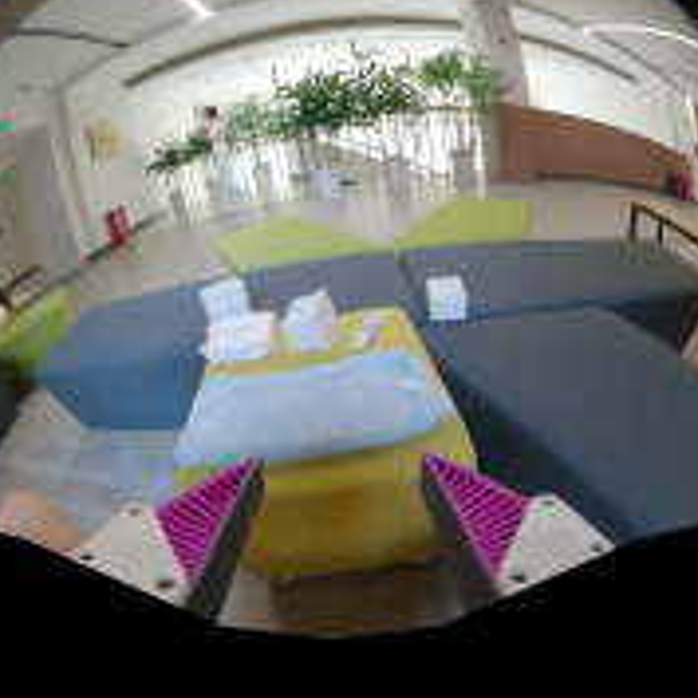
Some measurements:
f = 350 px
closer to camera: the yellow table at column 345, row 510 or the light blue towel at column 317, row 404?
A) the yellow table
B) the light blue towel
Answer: A
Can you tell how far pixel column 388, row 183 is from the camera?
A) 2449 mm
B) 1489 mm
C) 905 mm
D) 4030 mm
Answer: D
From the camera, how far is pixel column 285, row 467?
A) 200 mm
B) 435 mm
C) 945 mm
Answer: B
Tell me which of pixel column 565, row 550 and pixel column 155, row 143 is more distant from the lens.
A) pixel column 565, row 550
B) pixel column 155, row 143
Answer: B
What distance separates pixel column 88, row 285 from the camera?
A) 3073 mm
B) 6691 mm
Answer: A
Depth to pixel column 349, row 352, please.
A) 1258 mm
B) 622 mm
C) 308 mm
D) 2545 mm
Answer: B
